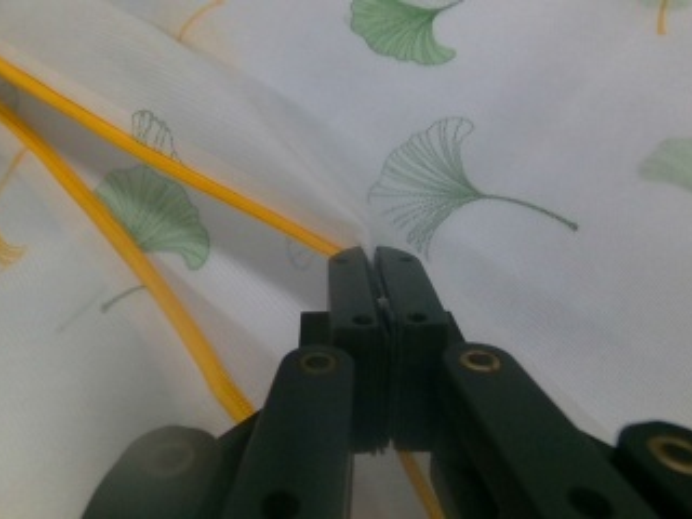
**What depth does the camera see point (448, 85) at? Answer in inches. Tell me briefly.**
Depth: 6.8 in.

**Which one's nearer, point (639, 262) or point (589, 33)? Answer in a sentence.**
Point (639, 262) is in front.

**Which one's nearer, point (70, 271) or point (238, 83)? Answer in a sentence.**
That's point (70, 271).

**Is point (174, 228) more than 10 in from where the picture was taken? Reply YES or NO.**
NO

